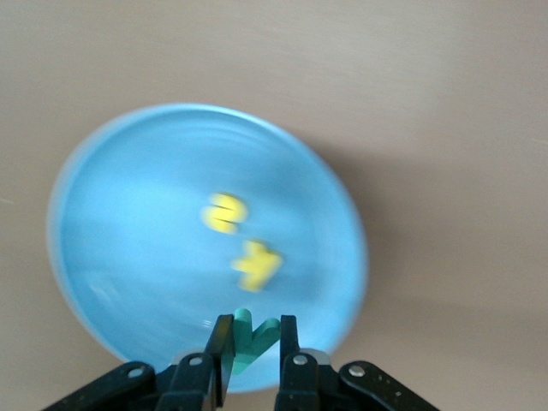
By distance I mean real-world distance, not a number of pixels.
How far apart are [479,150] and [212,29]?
0.570 feet

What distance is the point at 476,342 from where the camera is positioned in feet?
0.780

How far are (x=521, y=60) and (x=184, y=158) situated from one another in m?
0.202

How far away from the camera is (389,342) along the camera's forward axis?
244mm

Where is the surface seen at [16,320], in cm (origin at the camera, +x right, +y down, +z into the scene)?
(-21.2, 9.1, 26.9)

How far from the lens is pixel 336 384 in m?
0.111

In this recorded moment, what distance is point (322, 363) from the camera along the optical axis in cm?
14.0

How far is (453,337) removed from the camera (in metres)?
0.238

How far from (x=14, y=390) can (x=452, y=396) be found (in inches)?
14.54

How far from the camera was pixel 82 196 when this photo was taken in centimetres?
21.3

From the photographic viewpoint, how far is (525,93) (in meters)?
0.187

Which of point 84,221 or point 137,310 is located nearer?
point 84,221

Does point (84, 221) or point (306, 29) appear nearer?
point (306, 29)

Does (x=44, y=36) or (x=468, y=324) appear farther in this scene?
(x=468, y=324)

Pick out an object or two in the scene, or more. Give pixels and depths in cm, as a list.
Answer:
- blue plate [128,232]: 22.8 cm

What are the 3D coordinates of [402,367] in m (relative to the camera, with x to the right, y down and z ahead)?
(0.095, 0.120, 0.250)

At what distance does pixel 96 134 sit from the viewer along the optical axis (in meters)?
0.217

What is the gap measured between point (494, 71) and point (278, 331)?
0.184m
